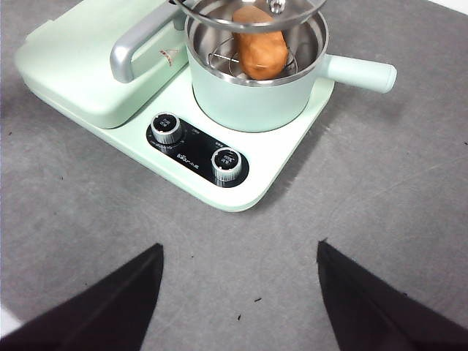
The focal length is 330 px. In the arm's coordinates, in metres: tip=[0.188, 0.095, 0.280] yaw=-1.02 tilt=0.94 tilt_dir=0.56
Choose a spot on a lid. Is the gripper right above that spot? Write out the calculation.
Lid: at (248, 13)
Going straight down, the gripper lands at: (242, 338)
Error right in the image ≈ 0.007 m
Error up in the image ≈ 0.303 m
Image right, in the arm's axes = (cos(yaw), sin(yaw)) = (cos(-1.02), sin(-1.02)) = (0.523, -0.852)
Image up, in the arm's axes = (-sin(yaw), cos(yaw)) = (0.852, 0.523)
Move = error right × image right + error up × image up = 0.007 × (0.523, -0.852) + 0.303 × (0.852, 0.523) = (0.262, 0.153) m
Goal = tip + move = (0.188, 0.095) + (0.262, 0.153) = (0.450, 0.248) m
Distance to move = √(0.262² + 0.153²) = 0.303 m
Lined up (within 0.02 m)? 0.303 ≥ 0.02, so no
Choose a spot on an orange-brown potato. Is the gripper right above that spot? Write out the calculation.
Orange-brown potato: at (259, 45)
Going straight down, the gripper lands at: (242, 338)
Error right in the image ≈ 0.018 m
Error up in the image ≈ 0.267 m
Image right, in the arm's axes = (cos(yaw), sin(yaw)) = (cos(-1.02), sin(-1.02)) = (0.523, -0.852)
Image up, in the arm's axes = (-sin(yaw), cos(yaw)) = (0.852, 0.523)
Move = error right × image right + error up × image up = 0.018 × (0.523, -0.852) + 0.267 × (0.852, 0.523) = (0.237, 0.124) m
Goal = tip + move = (0.188, 0.095) + (0.237, 0.124) = (0.425, 0.219) m
Distance to move = √(0.237² + 0.124²) = 0.267 m
Lined up (within 0.02 m)? 0.267 ≥ 0.02, so no
